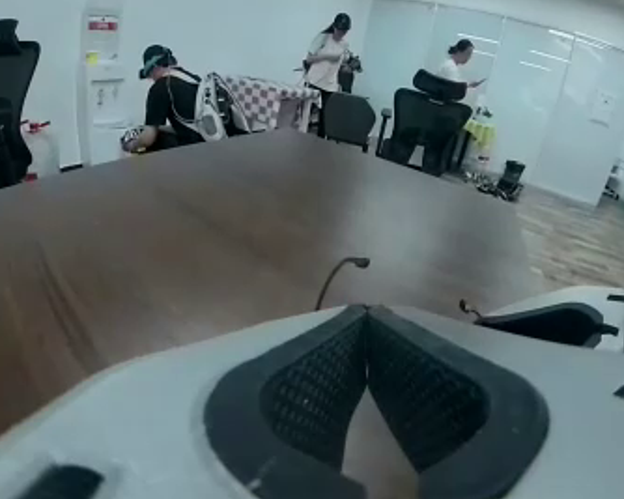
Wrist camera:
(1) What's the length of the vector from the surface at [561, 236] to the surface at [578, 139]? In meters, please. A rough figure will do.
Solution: 2.05 m
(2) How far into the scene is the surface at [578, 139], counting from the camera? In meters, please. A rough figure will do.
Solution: 2.70 m
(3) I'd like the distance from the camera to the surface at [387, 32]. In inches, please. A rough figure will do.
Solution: 135 in
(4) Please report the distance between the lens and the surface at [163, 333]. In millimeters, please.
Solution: 278 mm
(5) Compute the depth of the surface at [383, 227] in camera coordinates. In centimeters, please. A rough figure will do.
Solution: 50 cm
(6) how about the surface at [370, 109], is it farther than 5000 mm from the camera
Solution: nope
